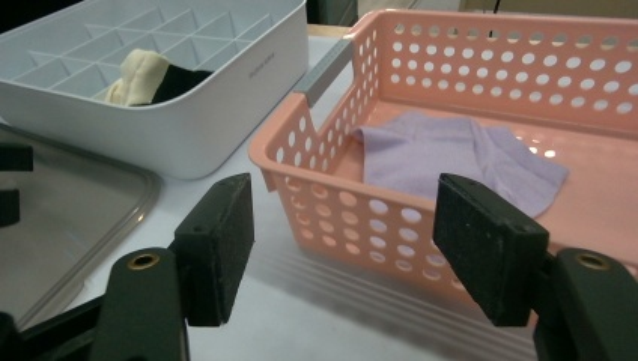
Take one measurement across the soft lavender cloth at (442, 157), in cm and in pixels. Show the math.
Real size ≈ 14.2 cm
Endpoints: (364, 144), (564, 178)
Apparent size = √((564 − 364)² + (178 − 144)²) = 203 px
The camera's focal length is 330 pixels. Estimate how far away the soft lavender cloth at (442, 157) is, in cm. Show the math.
Distance = focal length × real size / apparent size = 330 × 14.2 / 203 = 23.1 cm
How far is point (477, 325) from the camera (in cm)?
17.3
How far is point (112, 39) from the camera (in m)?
0.405
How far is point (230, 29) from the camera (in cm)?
41.8
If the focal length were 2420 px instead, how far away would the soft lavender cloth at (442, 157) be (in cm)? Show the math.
Distance = focal length × real size / apparent size = 2420 × 14.2 / 203 = 169.3 cm
